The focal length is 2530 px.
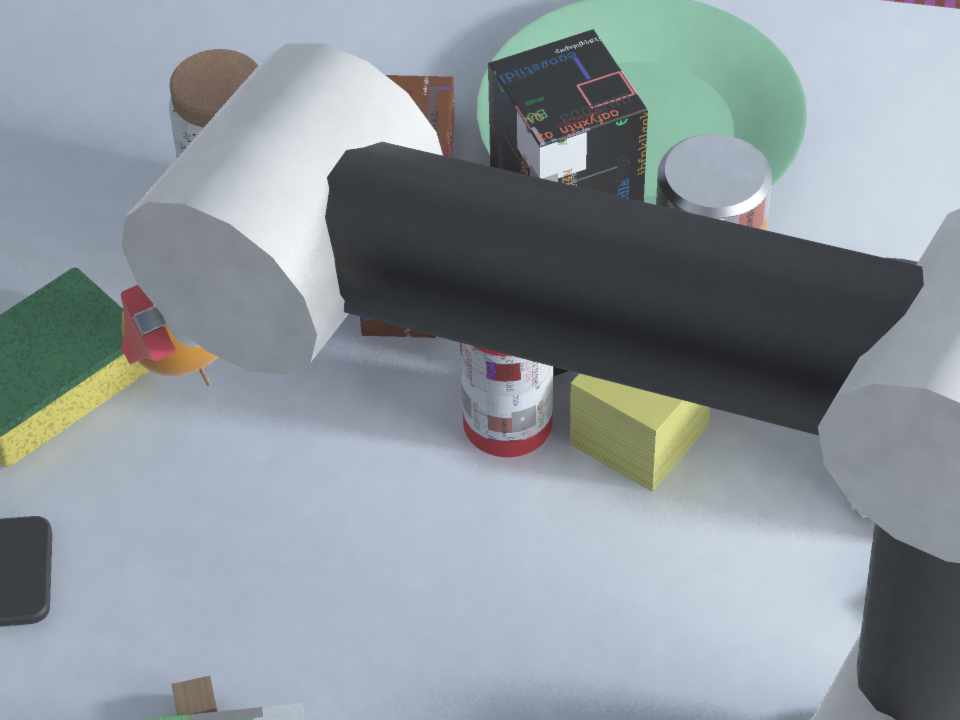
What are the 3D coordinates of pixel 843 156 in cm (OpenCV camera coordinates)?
(23.4, -13.1, 163.1)

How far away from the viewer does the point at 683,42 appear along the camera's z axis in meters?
1.683

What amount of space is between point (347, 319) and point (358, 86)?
1.399ft

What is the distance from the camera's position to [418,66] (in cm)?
168.9

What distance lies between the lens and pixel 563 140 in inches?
53.72

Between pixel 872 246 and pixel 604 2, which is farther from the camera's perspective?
pixel 604 2

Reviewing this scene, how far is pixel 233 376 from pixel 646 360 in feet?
1.676

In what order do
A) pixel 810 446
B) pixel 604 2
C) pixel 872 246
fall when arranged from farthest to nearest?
pixel 604 2
pixel 872 246
pixel 810 446

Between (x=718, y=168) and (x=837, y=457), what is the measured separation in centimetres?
44.8

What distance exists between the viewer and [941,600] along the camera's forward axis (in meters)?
1.102

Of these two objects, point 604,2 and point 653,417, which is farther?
point 604,2

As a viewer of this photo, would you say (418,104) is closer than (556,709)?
No

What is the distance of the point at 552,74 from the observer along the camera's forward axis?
1.392 meters

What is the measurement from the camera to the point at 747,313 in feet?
3.414

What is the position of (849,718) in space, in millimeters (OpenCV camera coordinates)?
(175, 170, 1201)

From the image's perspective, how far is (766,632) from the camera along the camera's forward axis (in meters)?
1.406

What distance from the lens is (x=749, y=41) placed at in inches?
65.74

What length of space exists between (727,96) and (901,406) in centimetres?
69.3

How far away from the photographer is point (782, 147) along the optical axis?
5.284 feet

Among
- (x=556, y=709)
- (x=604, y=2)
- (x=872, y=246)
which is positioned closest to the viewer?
(x=556, y=709)

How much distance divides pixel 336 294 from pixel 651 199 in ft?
1.705

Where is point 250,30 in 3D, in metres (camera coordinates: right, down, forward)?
(-0.155, -0.223, 1.714)

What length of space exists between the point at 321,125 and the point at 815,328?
9.63 inches
